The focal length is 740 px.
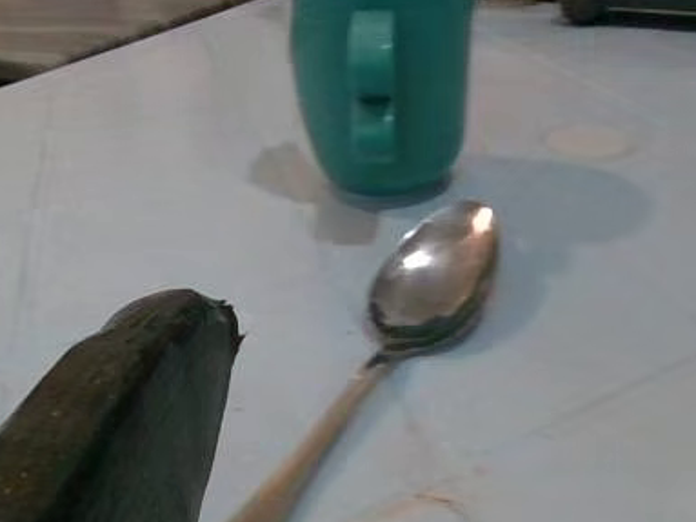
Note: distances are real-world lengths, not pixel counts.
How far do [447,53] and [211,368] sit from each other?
23.5 cm

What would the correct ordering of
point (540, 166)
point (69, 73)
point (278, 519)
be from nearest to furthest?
point (278, 519) → point (540, 166) → point (69, 73)

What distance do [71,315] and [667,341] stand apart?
0.197 meters

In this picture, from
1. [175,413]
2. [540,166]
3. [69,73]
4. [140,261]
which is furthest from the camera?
[69,73]

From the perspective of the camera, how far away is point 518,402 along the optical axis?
0.205 metres

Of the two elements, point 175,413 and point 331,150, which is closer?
point 175,413

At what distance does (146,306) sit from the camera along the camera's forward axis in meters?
0.089

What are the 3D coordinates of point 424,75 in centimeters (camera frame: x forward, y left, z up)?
(29.5, -3.1, 7.4)

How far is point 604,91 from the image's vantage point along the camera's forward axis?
452 millimetres

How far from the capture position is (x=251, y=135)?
406 millimetres

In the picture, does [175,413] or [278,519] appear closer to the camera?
[175,413]

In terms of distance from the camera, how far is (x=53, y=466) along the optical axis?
6.3 centimetres

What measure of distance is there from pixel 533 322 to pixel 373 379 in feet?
0.193

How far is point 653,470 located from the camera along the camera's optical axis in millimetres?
178

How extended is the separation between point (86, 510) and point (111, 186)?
0.311 m

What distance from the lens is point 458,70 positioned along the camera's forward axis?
0.311m

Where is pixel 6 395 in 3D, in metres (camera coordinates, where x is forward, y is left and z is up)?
(0.225, 0.098, -0.039)

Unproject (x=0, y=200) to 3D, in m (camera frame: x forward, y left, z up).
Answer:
(0.347, 0.152, 0.026)

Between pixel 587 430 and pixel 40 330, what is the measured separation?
0.176 metres

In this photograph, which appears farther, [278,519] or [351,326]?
[351,326]

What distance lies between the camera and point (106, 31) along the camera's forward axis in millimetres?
634

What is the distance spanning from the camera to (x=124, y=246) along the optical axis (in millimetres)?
303

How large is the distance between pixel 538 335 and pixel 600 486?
0.065m
